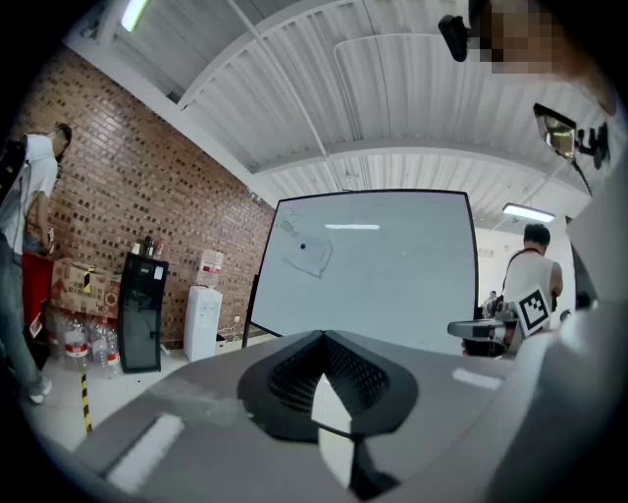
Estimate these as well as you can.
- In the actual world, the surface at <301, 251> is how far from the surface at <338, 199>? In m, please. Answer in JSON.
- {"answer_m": 0.357}
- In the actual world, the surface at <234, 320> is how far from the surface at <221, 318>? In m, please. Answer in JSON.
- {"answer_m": 0.249}
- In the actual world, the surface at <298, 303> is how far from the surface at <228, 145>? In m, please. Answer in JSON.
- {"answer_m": 2.382}
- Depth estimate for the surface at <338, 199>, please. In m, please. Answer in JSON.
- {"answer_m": 0.802}
